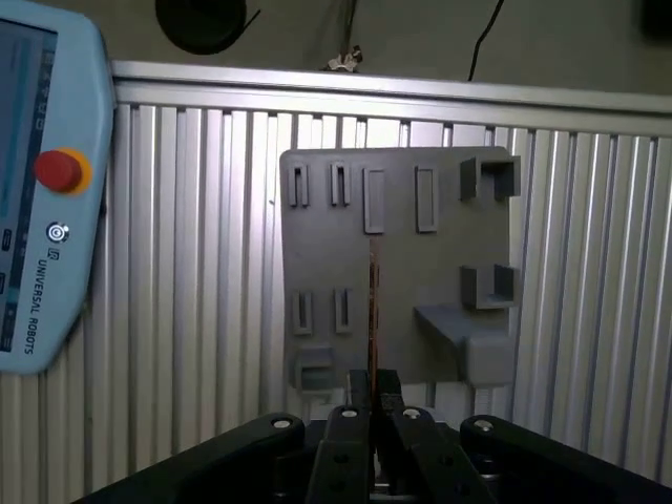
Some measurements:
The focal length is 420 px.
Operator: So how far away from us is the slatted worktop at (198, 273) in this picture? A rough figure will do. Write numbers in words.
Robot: thirty-seven centimetres
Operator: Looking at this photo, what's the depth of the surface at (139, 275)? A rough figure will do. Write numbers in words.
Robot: thirty-six centimetres
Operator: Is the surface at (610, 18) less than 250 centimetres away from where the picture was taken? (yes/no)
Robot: yes
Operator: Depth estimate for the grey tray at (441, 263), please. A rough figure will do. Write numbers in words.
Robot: thirty-seven centimetres
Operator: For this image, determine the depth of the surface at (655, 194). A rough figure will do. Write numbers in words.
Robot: thirty-nine centimetres
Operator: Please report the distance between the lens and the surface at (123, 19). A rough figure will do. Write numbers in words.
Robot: one hundred nine centimetres
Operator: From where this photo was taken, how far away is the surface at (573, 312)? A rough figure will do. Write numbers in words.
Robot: thirty-nine centimetres
